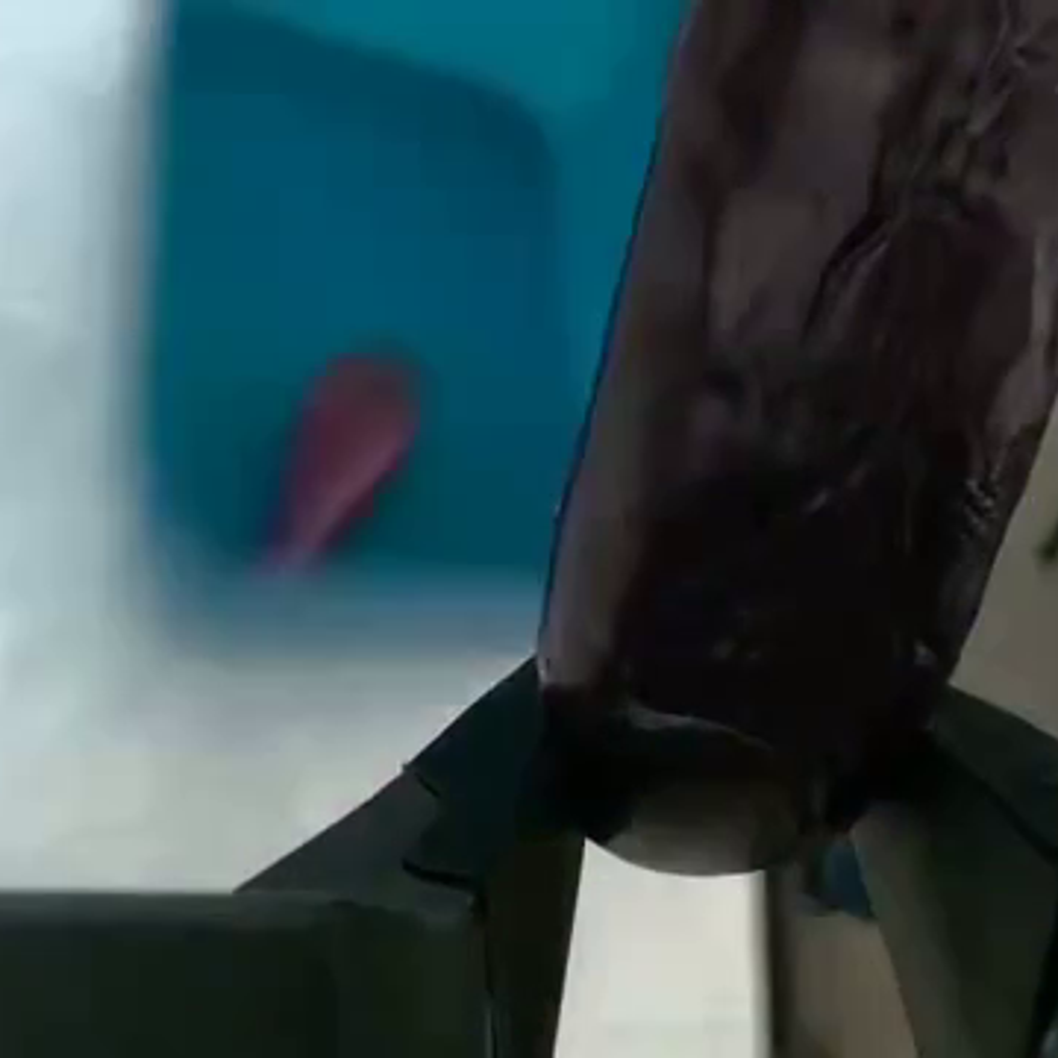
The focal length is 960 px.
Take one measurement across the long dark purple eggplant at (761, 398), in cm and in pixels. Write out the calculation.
Physical span ≈ 3.2 cm
Opposite edges: (607, 360), (1029, 465)
Span in pixels = √((1029 − 607)² + (465 − 360)²) = 435 px
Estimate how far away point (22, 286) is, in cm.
18.6
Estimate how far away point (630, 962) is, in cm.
20.9
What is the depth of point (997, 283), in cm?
6.4
